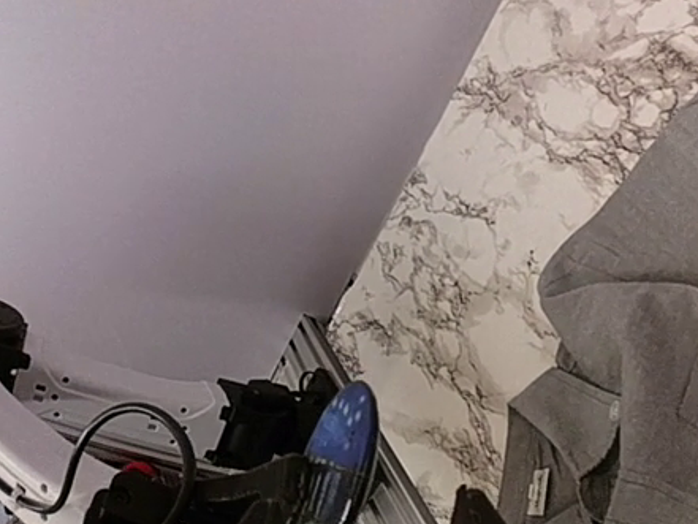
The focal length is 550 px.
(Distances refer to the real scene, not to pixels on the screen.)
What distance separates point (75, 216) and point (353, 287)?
1.167ft

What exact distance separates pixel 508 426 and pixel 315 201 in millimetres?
409

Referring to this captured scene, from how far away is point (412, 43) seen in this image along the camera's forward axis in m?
0.661

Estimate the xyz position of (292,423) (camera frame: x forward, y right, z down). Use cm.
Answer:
(53.3, -5.7, 16.2)

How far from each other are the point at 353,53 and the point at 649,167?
16.12 inches

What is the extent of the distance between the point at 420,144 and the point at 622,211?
1.242 ft

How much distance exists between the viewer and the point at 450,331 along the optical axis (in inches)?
19.25

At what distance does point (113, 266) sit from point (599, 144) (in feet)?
1.854

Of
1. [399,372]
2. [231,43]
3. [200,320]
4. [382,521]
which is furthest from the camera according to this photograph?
[200,320]

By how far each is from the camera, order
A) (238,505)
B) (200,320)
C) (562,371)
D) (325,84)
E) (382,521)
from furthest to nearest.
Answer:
(200,320) → (325,84) → (382,521) → (562,371) → (238,505)

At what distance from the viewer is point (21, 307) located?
2.048 feet

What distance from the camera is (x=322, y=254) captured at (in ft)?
2.405

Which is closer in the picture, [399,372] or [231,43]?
[399,372]

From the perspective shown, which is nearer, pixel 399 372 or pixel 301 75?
pixel 399 372

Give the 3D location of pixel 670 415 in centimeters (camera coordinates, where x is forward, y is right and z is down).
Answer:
(22.3, 15.2, 7.4)

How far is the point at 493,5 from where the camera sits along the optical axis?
2.176 feet

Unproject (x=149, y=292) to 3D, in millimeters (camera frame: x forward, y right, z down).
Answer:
(676, -258, 40)

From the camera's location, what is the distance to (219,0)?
0.571m

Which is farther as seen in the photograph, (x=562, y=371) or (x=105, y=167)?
(x=105, y=167)

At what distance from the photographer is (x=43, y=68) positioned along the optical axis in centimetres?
52.9

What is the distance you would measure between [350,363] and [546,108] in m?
0.347

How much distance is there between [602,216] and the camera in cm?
37.6

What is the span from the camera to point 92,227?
2.033ft
